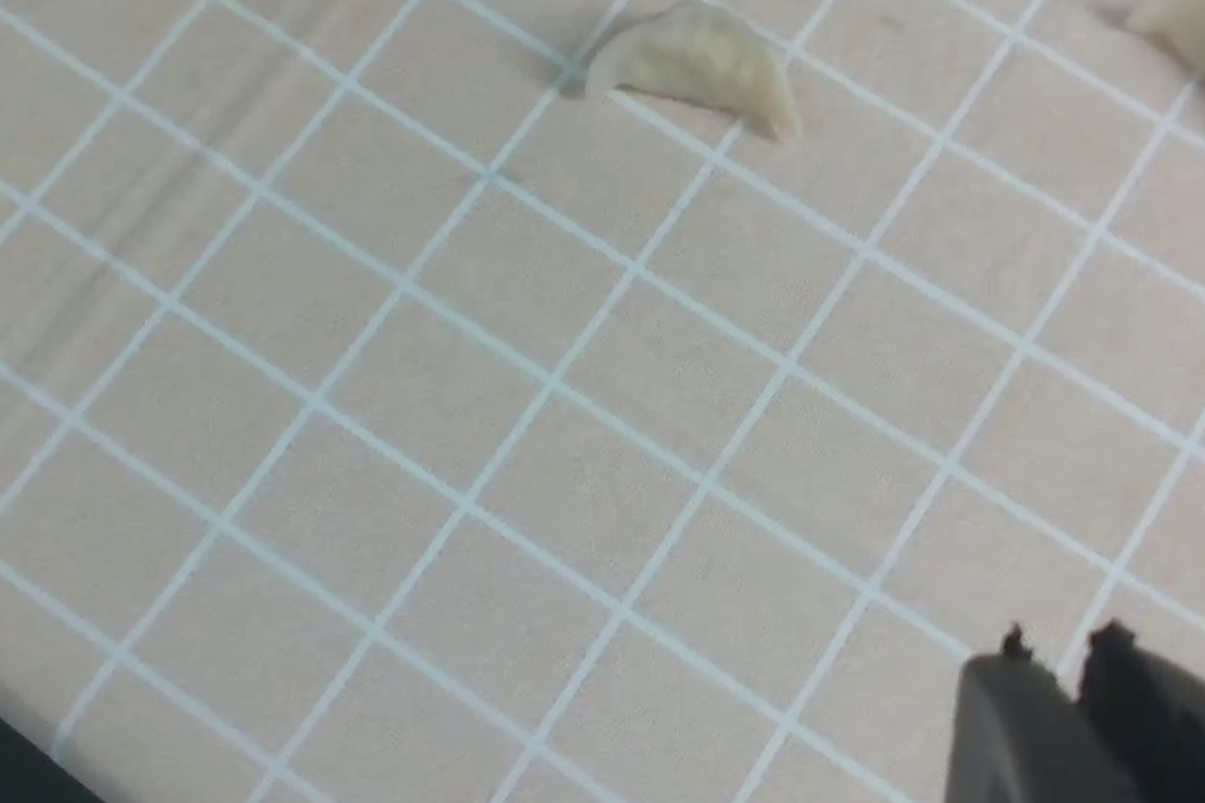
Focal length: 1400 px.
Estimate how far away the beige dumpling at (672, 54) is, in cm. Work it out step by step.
Real span ≈ 4.9 cm
Edges: (608, 40), (786, 81)
Span in the image = √((786 - 608)² + (81 - 40)²) = 183 px
Distance = focal length × real span / span in the image = 1400 × 4.9 / 183 = 37.5 cm
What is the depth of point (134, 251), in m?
0.384
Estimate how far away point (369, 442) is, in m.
0.369
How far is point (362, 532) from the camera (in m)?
0.362
